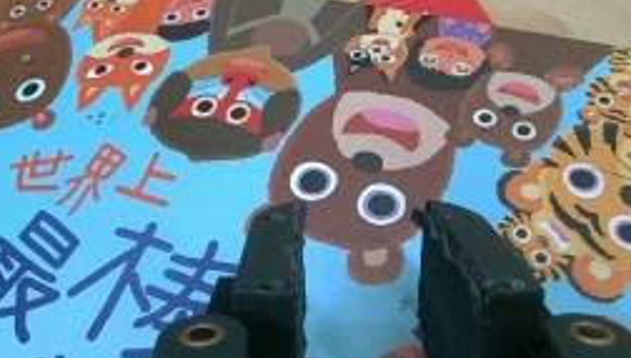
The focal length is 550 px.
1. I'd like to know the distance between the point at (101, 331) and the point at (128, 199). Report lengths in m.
Straight line: 0.04 m.
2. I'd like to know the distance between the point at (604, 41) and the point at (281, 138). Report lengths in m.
Straight line: 0.11 m.
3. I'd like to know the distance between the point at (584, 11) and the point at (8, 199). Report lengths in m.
Straight line: 0.19 m.
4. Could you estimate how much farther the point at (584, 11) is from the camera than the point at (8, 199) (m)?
It's 0.03 m deeper.
